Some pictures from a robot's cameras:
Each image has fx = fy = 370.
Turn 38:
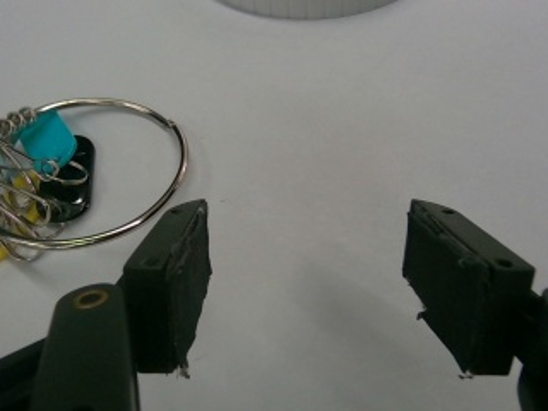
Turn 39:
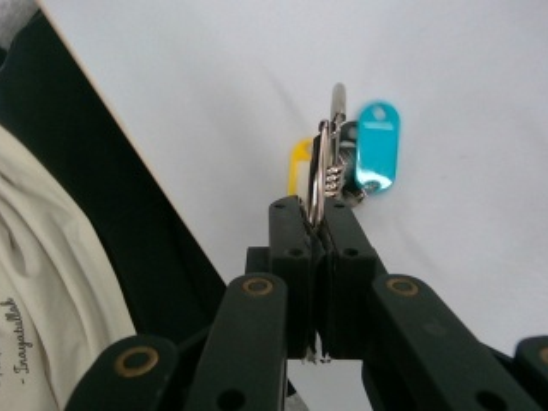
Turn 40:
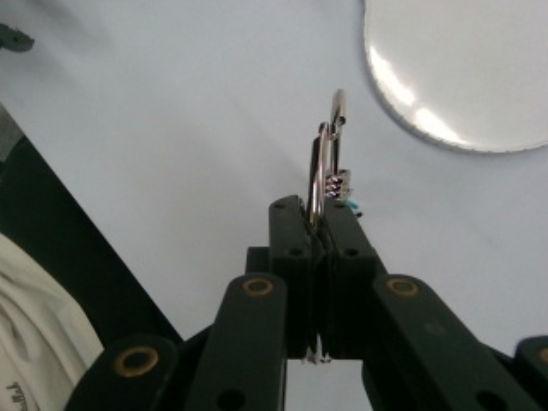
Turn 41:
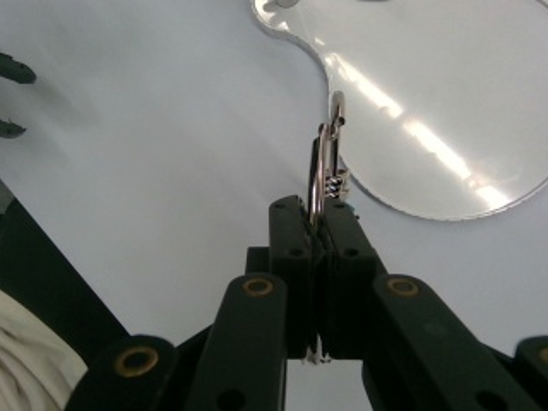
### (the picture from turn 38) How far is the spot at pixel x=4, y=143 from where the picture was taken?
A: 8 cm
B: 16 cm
B

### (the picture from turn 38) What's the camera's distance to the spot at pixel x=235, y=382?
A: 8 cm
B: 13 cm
B

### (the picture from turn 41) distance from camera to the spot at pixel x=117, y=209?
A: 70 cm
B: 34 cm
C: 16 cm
B

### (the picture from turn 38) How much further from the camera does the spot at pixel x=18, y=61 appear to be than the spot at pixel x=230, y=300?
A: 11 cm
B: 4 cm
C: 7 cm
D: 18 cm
C

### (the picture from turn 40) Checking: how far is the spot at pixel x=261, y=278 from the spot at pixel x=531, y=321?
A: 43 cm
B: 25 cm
B

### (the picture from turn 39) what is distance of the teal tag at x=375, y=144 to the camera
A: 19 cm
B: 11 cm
A

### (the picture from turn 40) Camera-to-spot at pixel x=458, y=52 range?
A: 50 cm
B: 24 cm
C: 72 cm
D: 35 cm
B

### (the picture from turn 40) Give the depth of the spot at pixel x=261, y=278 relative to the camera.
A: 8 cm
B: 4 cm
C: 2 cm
A

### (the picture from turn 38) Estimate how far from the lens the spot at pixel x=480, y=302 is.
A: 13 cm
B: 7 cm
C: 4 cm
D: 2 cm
B

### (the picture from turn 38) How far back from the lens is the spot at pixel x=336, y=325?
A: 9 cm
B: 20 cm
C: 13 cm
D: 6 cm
C

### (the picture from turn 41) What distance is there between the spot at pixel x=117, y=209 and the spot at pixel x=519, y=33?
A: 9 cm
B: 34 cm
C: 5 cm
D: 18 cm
B

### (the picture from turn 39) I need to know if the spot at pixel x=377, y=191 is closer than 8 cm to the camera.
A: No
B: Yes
A

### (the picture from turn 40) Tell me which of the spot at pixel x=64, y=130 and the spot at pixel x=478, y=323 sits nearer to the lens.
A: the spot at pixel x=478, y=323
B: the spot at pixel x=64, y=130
A

